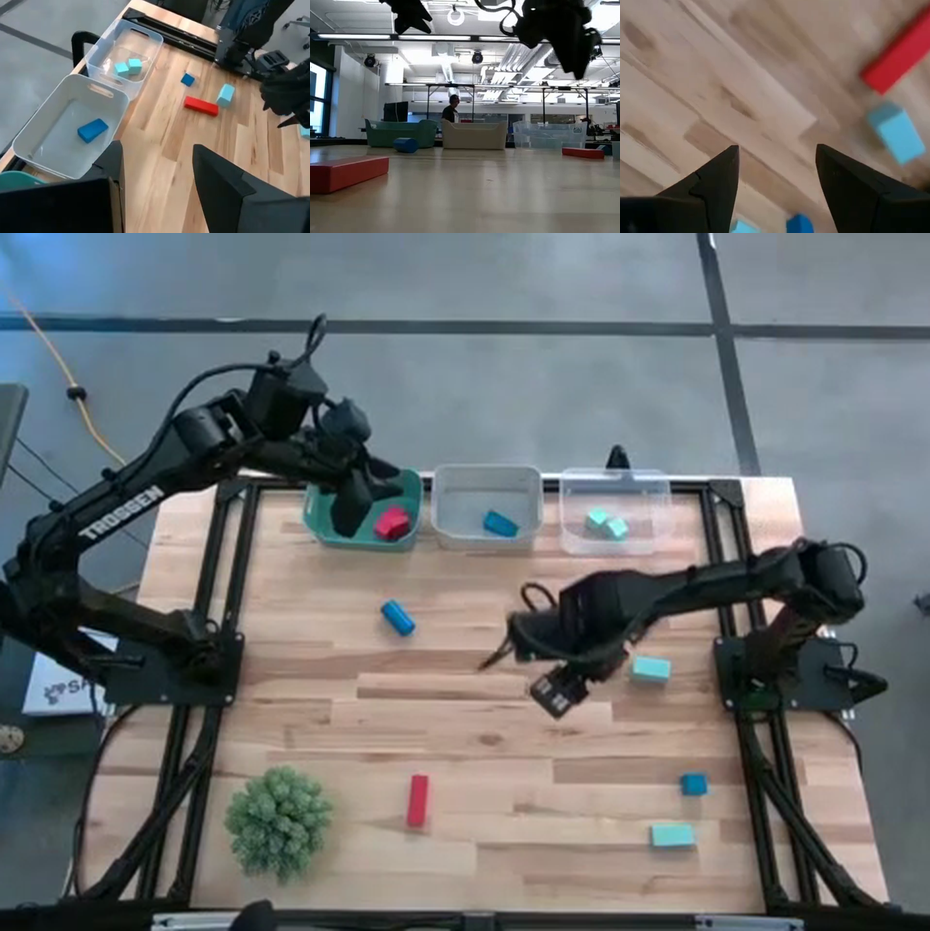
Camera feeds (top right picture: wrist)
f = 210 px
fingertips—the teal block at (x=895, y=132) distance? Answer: ~167 millimetres.
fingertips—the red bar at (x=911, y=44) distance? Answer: ~177 millimetres.
